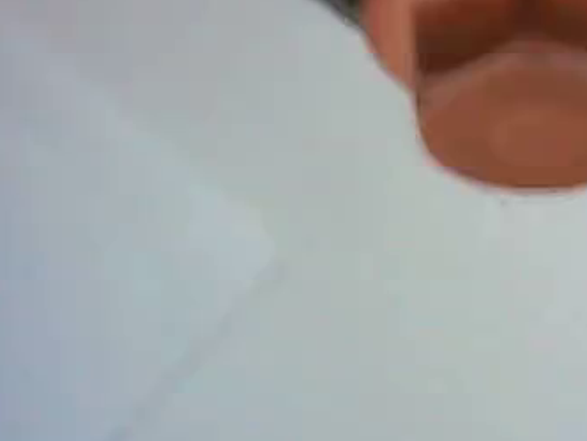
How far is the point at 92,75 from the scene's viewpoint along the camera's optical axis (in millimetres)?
252

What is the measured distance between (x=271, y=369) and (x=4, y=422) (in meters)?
0.088

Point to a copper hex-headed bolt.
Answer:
[534,46]

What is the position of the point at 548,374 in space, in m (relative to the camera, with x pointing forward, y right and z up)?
(0.247, 0.079, -0.047)

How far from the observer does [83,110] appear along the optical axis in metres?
0.253

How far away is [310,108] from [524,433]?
0.120 meters

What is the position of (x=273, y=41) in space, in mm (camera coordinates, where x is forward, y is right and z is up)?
(246, -6, 55)

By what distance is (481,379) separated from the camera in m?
0.249

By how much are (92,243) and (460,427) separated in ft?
0.423

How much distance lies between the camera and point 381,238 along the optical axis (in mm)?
248

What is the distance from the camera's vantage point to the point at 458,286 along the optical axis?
24.7 centimetres

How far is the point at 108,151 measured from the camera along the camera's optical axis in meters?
0.253

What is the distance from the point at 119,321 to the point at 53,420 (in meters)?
0.039

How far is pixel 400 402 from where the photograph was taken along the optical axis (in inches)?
9.89

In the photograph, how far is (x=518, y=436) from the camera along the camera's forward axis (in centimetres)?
24.9
